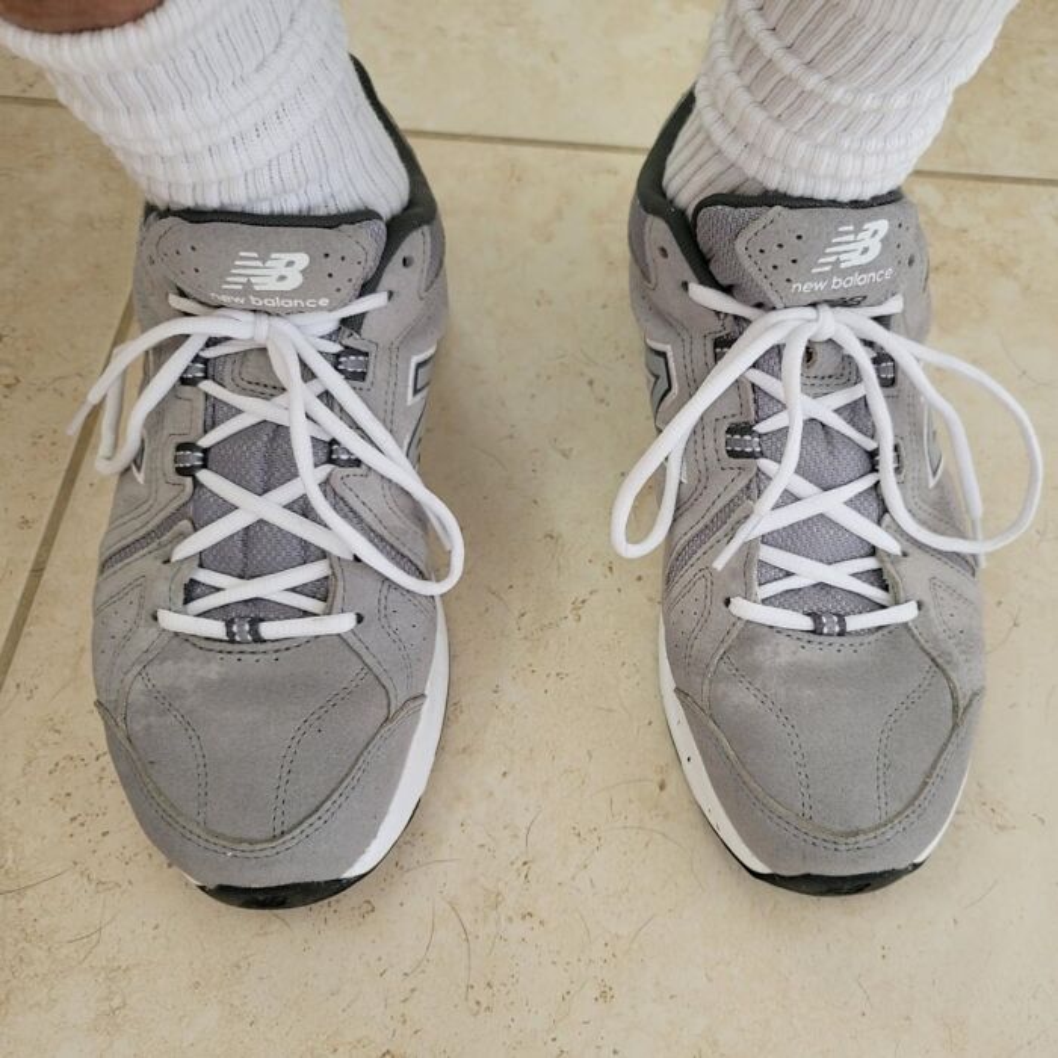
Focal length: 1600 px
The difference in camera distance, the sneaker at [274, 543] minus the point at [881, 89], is seventy millimetres.
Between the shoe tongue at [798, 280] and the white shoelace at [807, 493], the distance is seventy-three millimetres.
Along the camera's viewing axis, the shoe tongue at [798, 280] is four hundred ninety-four millimetres out.
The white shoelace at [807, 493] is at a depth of five hundred twenty-seven millimetres.
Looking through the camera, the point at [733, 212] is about four hundred ninety-one millimetres away.
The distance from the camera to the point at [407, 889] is five hundred twenty-nine millimetres.
